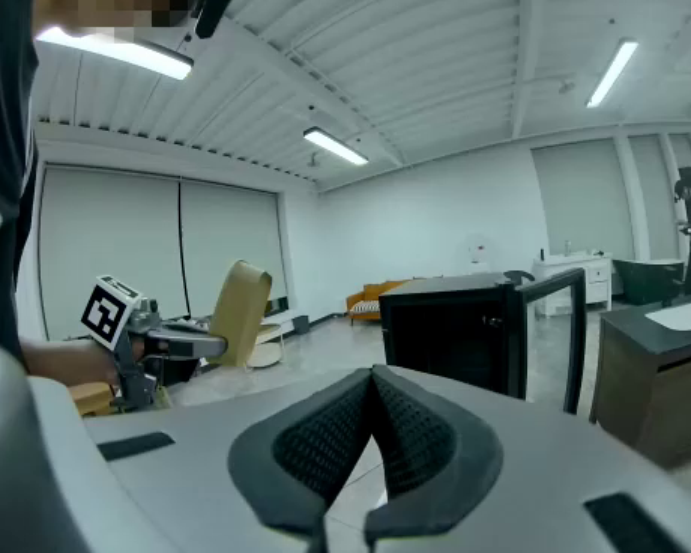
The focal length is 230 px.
Question: Out of the spot at x=419, y=220 and the fridge at x=454, y=332, which one is the farther away?
Answer: That's the spot at x=419, y=220.

Question: Can you tell how far the spot at x=208, y=208 is from the camera?
Answer: Depth: 10.3 ft.

Question: Is the spot at x=401, y=65 or is the spot at x=284, y=320 the farther one from the camera?
Answer: Looks like the spot at x=284, y=320.

Question: How far from the camera would you say the spot at x=546, y=274 is?
Answer: About 8.0 ft.

Question: Depth-wise, the spot at x=292, y=350 or the spot at x=356, y=266: which comes first?
Answer: The nearer one is the spot at x=292, y=350.

Question: How far is it from the spot at x=208, y=208 over to the fridge at x=454, y=332?
Answer: The distance is about 12.1 ft.

